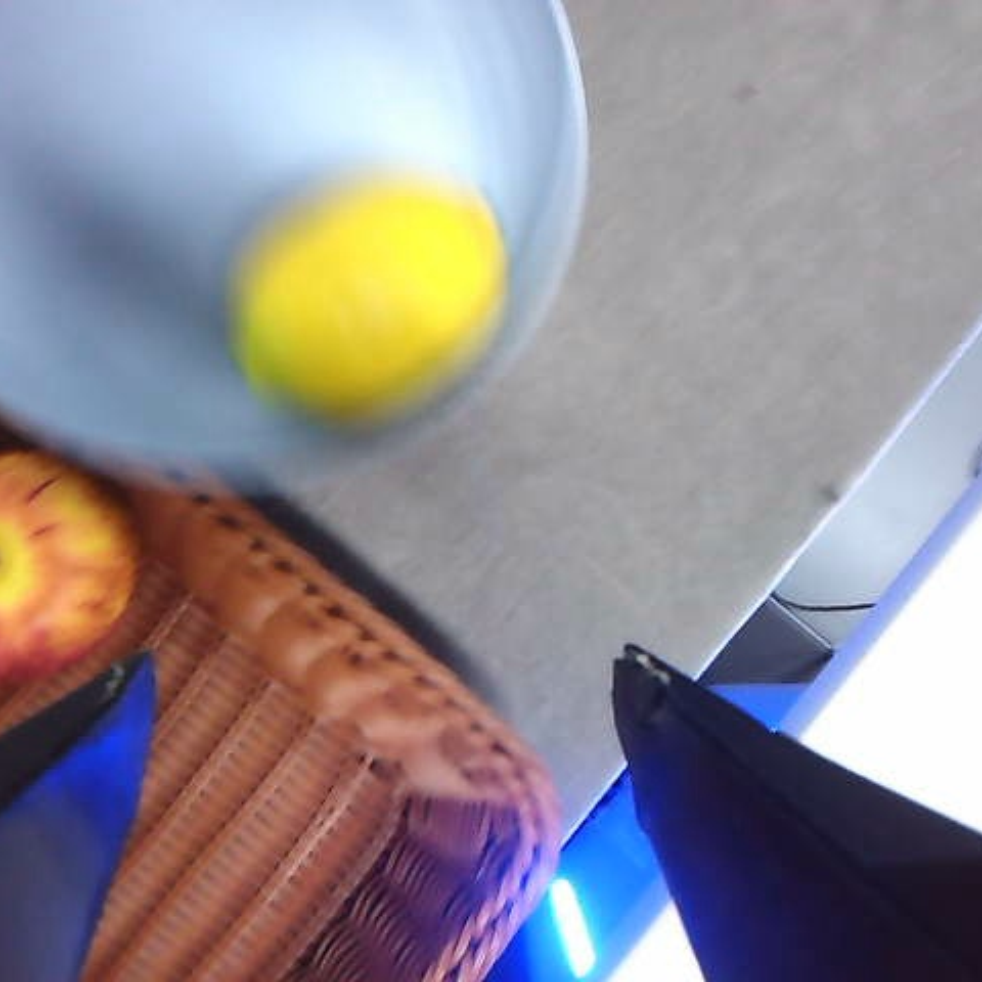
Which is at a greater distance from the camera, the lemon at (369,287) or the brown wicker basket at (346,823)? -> the brown wicker basket
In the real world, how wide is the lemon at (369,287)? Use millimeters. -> roughly 71 mm
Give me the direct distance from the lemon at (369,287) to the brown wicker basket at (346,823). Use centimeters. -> roughly 19.7 cm
